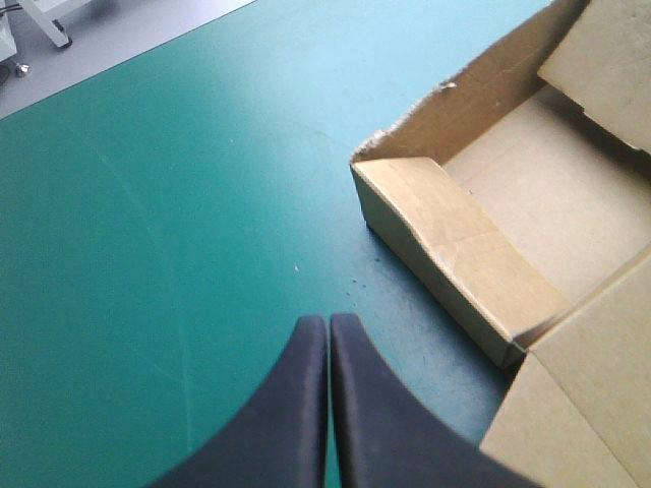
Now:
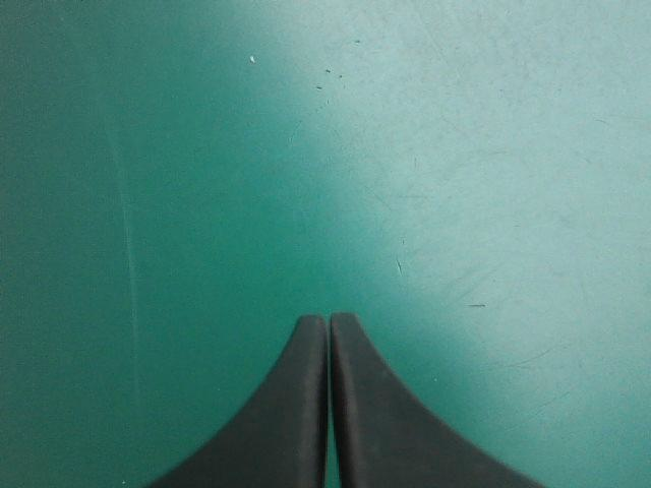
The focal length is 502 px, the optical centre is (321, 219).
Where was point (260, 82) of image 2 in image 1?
[303, 287]
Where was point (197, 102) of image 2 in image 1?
[253, 300]
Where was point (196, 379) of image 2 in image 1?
out of view
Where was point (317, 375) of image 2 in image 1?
on the gripper
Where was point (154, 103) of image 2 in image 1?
[218, 298]
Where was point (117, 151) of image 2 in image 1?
[187, 337]
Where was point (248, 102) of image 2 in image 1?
[293, 302]
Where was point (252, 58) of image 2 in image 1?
[297, 268]
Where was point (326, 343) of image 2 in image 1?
on the gripper
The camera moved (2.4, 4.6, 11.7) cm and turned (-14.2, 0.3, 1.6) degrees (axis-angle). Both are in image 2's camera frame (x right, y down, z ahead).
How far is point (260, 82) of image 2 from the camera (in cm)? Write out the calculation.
Same point in image 1: (303, 287)
Lens distortion: small
Corrected for the turn = (303, 287) rotated by (14.2, -0.3, -1.6) degrees = (301, 162)
Parallax in y = 162 − 82 = 80 px
Pixels from centre = 162 − 219 = -57 px
Depth = (focal length × move down − pixels from centre × move ahead) / parallax = (502 × 4.6 − (-57) × 11.7) / 80 = (2309.2 − (-666.9)) / 80 = 2976.1 / 80 = 37.2 cm
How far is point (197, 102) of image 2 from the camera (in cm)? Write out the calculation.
Same point in image 1: (253, 300)
Lens distortion: small
Corrected for the turn = (253, 300) rotated by (14.2, -0.3, -1.6) degrees = (251, 177)
Parallax in y = 177 − 102 = 75 px
Pixels from centre = 177 − 219 = -42 px
Depth = (focal length × move down − pixels from centre × move ahead) / parallax = (502 × 4.6 − (-42) × 11.7) / 75 = (2309.2 − (-491.4)) / 75 = 2800.6 / 75 = 37.3 cm
